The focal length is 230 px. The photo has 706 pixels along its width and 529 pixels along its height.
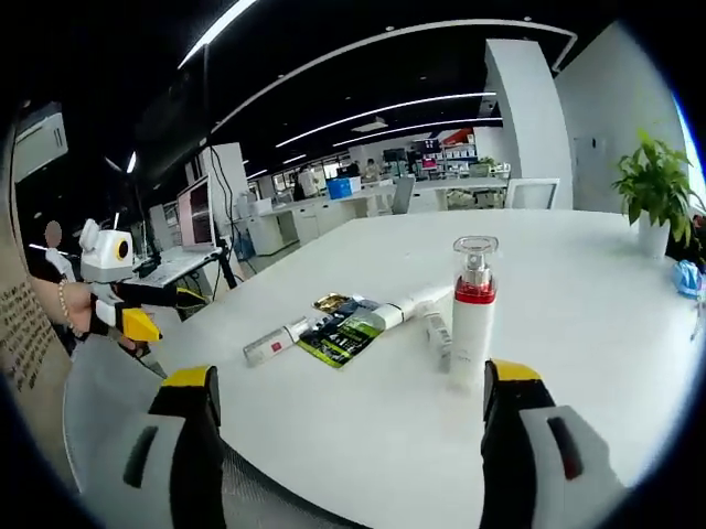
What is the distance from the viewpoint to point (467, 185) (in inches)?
85.34

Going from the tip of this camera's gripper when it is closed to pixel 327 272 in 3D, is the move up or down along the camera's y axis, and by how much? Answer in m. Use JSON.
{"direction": "up", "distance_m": 0.032}

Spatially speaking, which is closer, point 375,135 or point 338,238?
point 338,238

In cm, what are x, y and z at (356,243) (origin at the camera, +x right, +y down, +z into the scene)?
(2.2, -7.7, 84.1)

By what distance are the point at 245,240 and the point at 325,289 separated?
3.935 metres

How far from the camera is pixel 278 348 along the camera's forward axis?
13.47 inches

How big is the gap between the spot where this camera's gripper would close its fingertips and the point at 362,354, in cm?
19.5

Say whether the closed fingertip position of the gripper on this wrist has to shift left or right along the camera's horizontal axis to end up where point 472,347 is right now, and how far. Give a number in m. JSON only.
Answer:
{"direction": "right", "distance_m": 0.103}

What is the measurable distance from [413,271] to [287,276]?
365 mm

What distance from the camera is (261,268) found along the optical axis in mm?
3314

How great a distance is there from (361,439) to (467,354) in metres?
0.136

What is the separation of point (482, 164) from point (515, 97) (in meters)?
2.101

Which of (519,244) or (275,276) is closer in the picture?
(519,244)

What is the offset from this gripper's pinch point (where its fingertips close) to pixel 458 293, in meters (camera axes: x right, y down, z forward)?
(0.080, -0.030, 0.053)

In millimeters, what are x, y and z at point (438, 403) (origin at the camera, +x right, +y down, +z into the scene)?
(94, 150, 203)

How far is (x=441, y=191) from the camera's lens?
2.271 m

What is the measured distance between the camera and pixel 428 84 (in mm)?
3049

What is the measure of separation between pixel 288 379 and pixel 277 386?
19mm

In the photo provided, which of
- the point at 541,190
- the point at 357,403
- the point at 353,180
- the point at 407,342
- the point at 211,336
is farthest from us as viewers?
the point at 353,180

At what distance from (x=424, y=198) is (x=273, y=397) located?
234.2 centimetres

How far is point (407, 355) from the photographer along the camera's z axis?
0.945 ft

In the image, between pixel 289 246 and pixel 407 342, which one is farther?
pixel 289 246

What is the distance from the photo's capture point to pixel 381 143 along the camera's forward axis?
4.959 meters

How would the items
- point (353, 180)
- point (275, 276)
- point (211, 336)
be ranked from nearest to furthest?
point (211, 336), point (275, 276), point (353, 180)

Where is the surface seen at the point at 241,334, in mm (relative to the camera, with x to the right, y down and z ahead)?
(-222, 142, 418)

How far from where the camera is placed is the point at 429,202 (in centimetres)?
227.3

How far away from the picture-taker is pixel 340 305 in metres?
0.448
